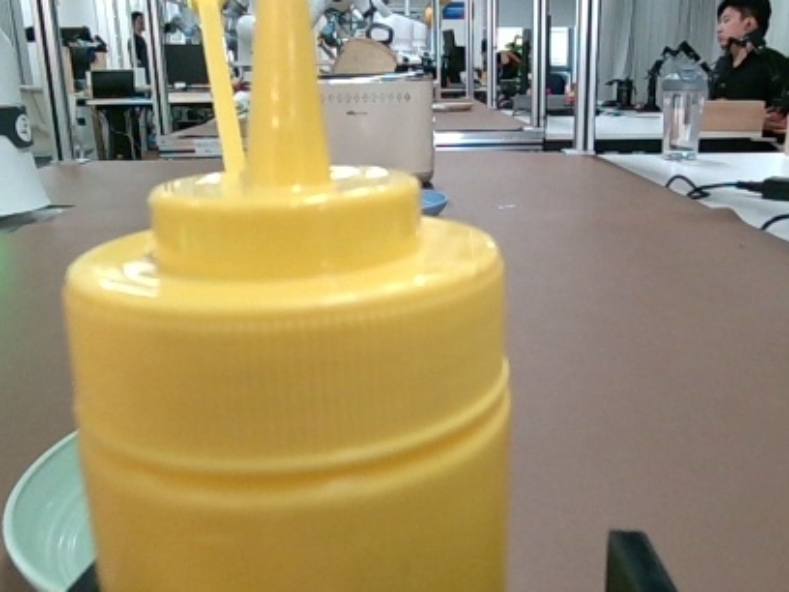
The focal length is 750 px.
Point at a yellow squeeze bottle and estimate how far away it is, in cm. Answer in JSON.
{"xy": [291, 368], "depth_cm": 8.3}
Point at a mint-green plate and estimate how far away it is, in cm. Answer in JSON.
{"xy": [45, 527], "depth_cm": 29.7}
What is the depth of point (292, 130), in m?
0.10
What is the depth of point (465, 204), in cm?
108.5
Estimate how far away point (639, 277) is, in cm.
69.7
